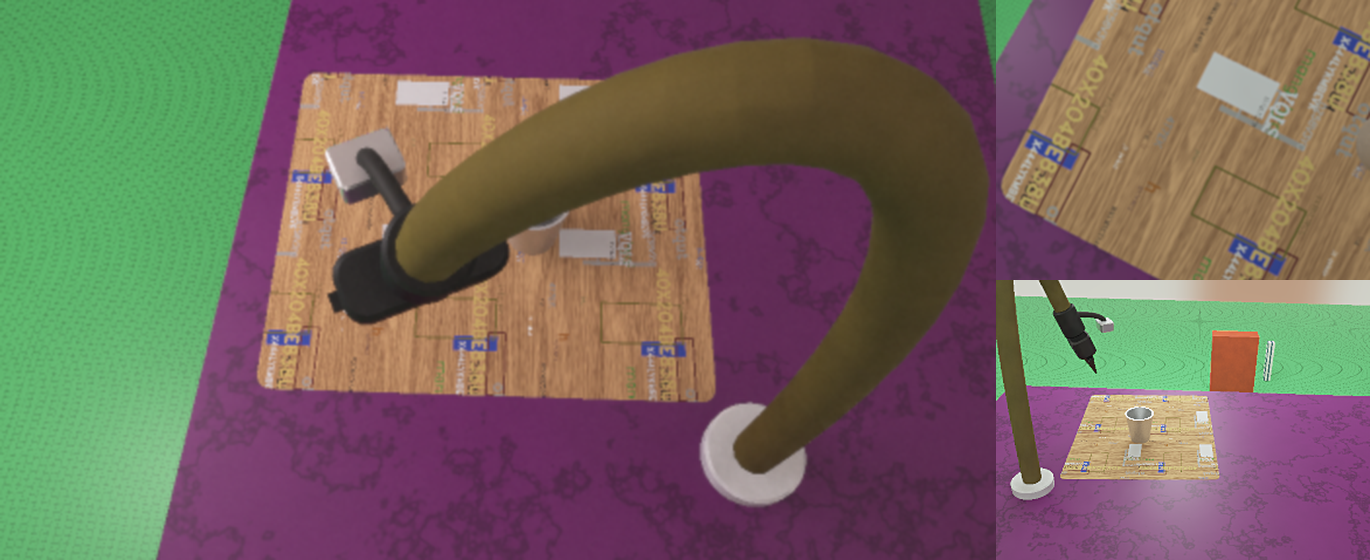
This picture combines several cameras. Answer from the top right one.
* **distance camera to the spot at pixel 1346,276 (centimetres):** 23.9
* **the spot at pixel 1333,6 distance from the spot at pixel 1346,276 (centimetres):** 21.1
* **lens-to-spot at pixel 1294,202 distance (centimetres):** 24.7
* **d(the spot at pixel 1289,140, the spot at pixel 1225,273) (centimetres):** 11.5
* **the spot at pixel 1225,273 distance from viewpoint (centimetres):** 24.2
